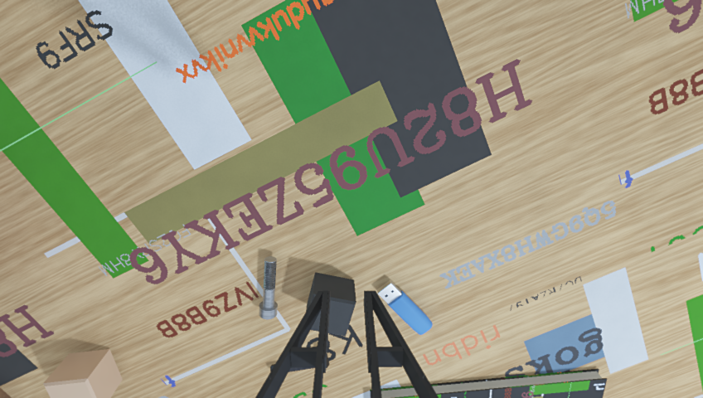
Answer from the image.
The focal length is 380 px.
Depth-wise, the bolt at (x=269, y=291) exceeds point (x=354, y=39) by 0.04 m.
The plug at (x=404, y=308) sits 0.26 m from the camera.
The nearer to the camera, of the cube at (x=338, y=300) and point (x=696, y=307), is the cube at (x=338, y=300).
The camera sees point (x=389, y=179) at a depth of 0.23 m.
